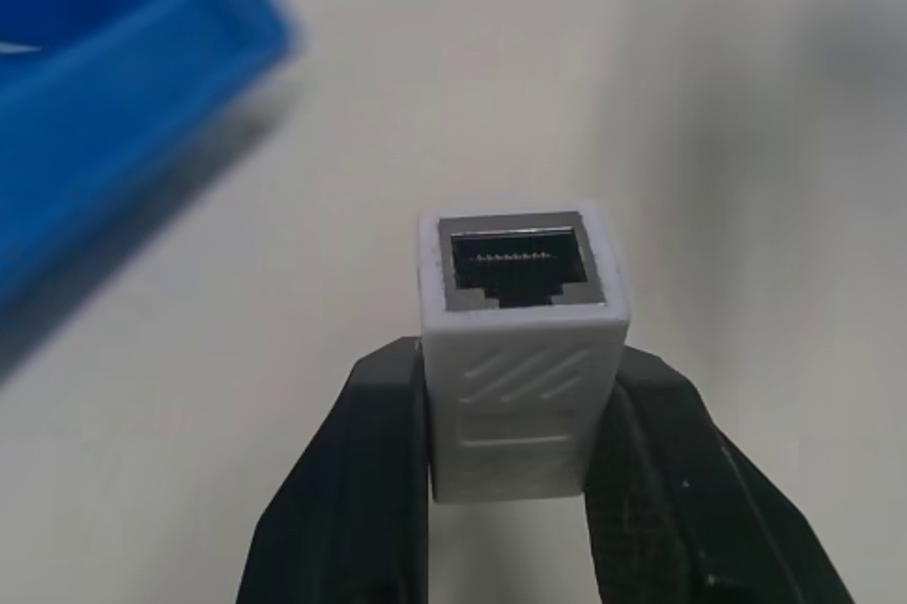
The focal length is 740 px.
(1) Quick one: is the white coupler under 0.9 centimetres wide?
Solution: No
(2) Tell me the distance from the viewpoint to the white coupler. Use a full sentence.
Solution: Measured from the camera, the white coupler is 7 centimetres away.
